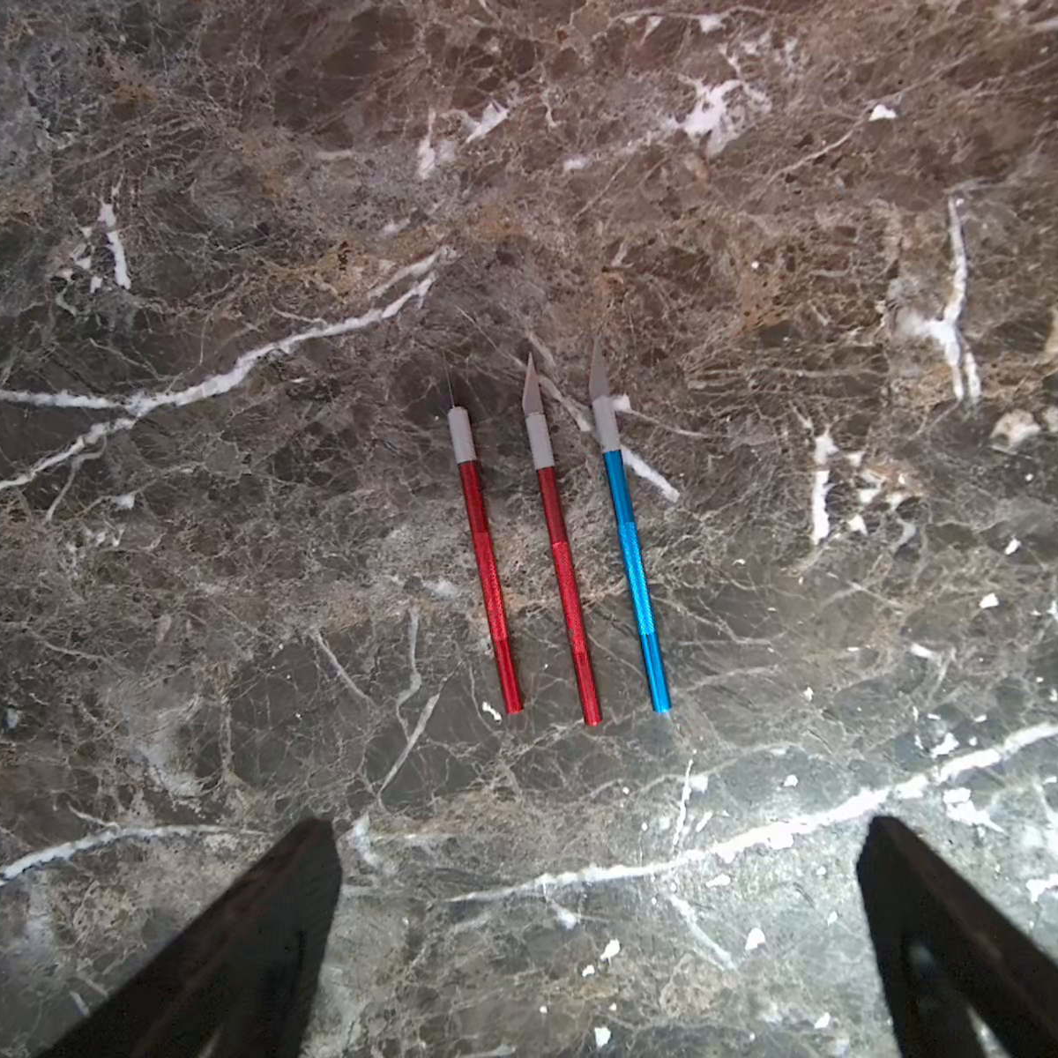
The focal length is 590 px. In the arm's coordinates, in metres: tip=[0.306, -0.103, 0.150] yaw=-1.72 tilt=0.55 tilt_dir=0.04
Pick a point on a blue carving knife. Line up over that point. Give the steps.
Blue carving knife: at (639, 584)
Spot straight below the gripper: (635, 680)
Gap right in the picture ~ 0.002 m
Gap up in the picture ~ 0.036 m
Picture right, in the arm's axes = (cos(yaw), sin(yaw)) = (cos(-1.72), sin(-1.72)) = (-0.149, -0.989)
Picture up, in the arm's axes = (-sin(yaw), cos(yaw)) = (0.989, -0.149)
Move = gap right * picture right + gap up * picture up = 0.002 * (-0.149, -0.989) + 0.036 * (0.989, -0.149) = (0.035, -0.007) m
New position = tip + move = (0.306, -0.103) + (0.035, -0.007) = (0.341, -0.110) m
Distance to move = sqrt(0.035**2 + (-0.007)**2) = 0.036 m
Lined up before the move (within 0.02 m)? 0.036 >= 0.02, so no
